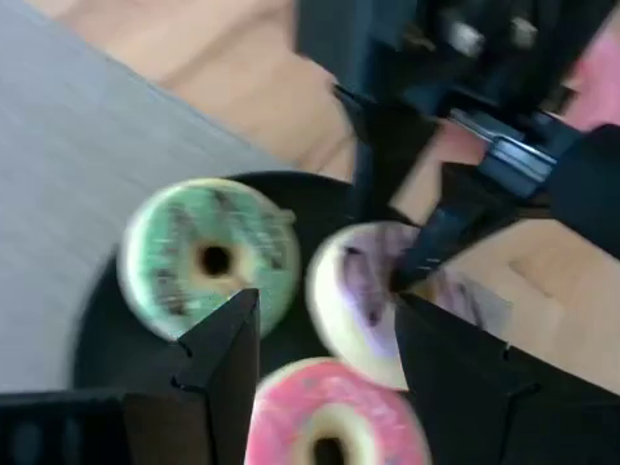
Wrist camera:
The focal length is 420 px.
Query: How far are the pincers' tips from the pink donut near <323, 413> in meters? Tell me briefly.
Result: Close to 0.080 m.
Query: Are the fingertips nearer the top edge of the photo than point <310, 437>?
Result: Yes.
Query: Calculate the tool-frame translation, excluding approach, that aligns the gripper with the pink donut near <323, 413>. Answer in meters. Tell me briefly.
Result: Shift 0.001 m right and 0.070 m down.
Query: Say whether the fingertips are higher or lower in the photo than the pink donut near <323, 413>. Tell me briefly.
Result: In the photo, the fingertips appear higher than the pink donut near <323, 413>.
